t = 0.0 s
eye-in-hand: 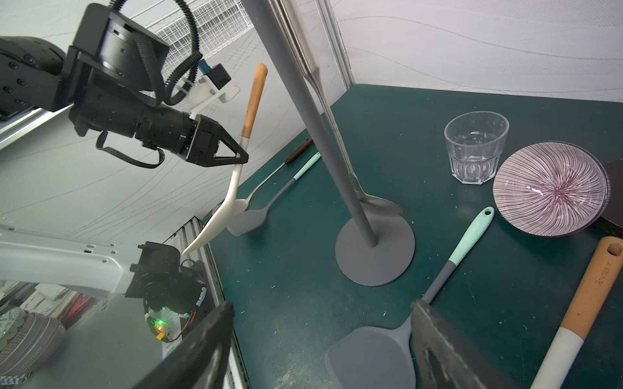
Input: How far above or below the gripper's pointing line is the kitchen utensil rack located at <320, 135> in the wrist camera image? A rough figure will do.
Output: The kitchen utensil rack located at <320, 135> is 3 centimetres up.
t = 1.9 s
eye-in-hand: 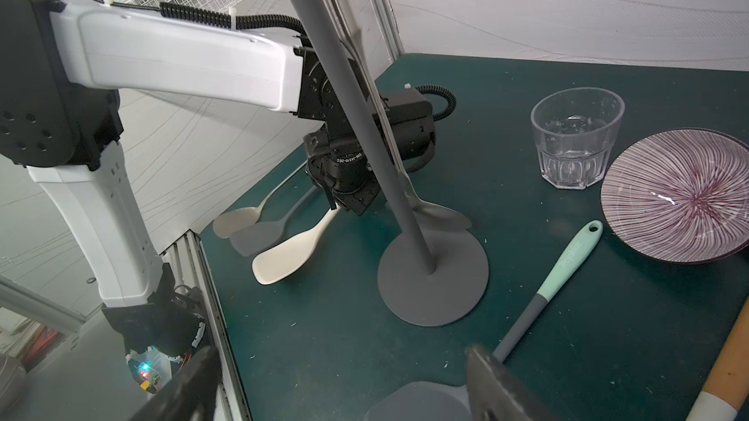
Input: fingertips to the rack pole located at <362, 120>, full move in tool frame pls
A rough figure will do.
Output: That's 2 centimetres to the right, 3 centimetres up and 17 centimetres forward.
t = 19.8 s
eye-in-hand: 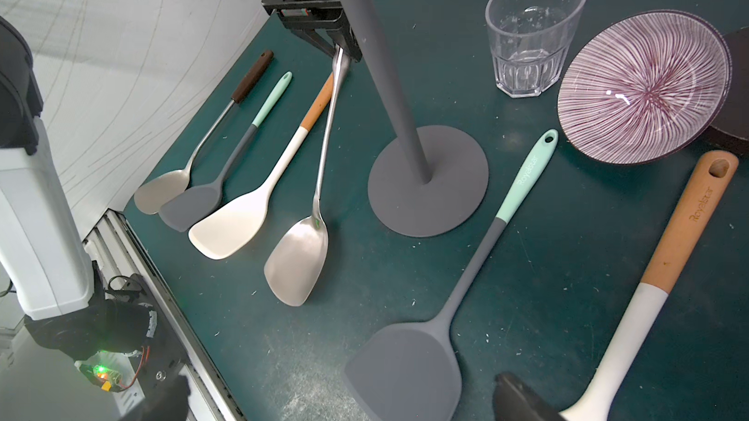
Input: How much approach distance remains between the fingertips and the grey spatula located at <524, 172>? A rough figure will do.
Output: 24 centimetres from the fingertips.
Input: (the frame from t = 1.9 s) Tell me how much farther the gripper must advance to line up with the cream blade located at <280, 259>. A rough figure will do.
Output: Roughly 33 centimetres.
